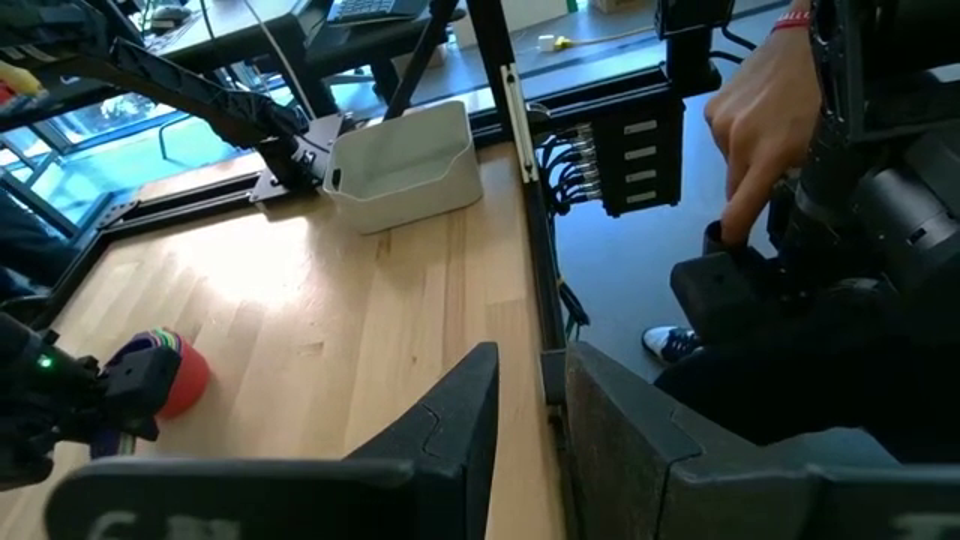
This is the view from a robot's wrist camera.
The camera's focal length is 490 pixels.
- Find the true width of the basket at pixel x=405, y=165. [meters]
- 0.196 m
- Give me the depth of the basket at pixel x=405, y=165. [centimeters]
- 71.1 cm
